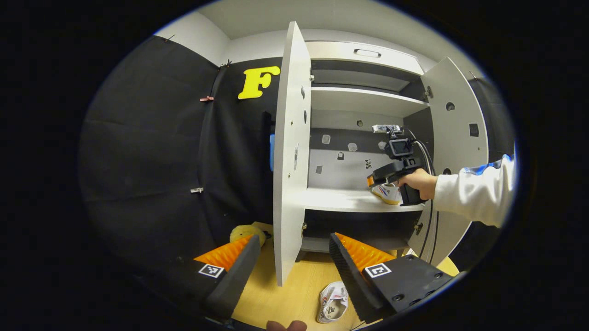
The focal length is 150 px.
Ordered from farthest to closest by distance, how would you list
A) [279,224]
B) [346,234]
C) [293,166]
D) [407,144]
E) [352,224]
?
[352,224], [346,234], [407,144], [293,166], [279,224]

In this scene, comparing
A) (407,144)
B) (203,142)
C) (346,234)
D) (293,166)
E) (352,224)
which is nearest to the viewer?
(293,166)

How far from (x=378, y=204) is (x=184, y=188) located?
100.6 centimetres

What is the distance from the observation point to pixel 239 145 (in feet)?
2.882

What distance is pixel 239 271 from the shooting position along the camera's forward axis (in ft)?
0.257

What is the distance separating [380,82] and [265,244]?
3.546ft

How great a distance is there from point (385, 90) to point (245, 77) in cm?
91.6

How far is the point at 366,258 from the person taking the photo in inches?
3.36

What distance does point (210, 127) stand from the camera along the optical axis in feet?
2.774

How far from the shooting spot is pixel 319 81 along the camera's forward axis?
63.2cm

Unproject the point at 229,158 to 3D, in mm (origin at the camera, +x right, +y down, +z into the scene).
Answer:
(-424, -66, 890)

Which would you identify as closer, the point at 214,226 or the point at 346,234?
the point at 346,234

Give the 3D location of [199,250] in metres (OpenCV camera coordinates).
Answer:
(-0.682, 0.684, 0.732)

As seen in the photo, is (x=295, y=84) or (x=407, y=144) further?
(x=407, y=144)

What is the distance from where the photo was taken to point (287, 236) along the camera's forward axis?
28.4 cm

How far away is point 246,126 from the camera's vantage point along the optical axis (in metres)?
0.861

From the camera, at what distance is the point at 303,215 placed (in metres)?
0.454

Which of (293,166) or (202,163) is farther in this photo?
(202,163)

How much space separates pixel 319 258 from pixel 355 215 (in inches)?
12.11

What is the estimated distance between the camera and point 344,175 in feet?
2.312

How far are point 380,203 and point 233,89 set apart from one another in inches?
44.61

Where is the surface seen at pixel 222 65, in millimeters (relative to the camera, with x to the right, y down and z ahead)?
(-603, -973, 832)

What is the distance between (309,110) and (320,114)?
1.047 ft
